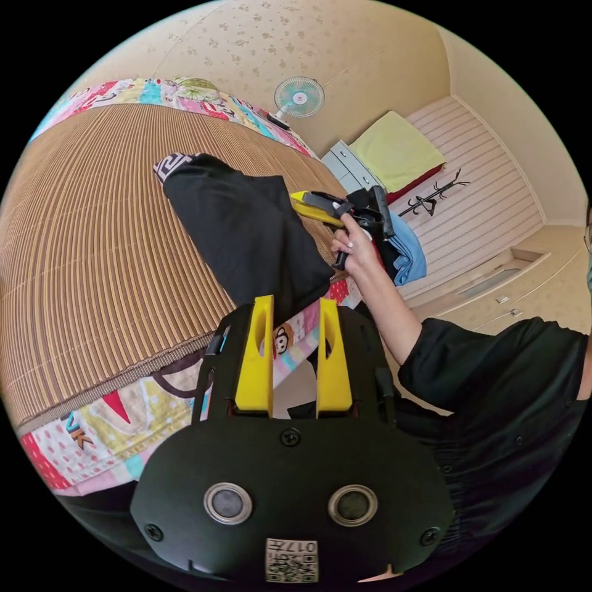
Operator: Find the depth of the point at 439,293. A rough figure will do.
Robot: ~2.0 m
Operator: I want the depth gap: how far behind the point at 348,409 is the point at 433,224? A rough figure will do.
Robot: ~1.8 m
Operator: closest to cam between the point at 339,155 and the point at 341,368?
Robot: the point at 341,368
Operator: The point at 433,224 is how far from the point at 434,287? A rough figure will do.
Robot: ~0.9 m
Operator: Tell me the distance from the camera to the point at 434,287. A rough figure will do.
Robot: ~2.1 m
Operator: If you stretched a string from the point at 341,368 straight to the point at 439,293, how long would it be? A rough figure will do.
Robot: ~2.8 m
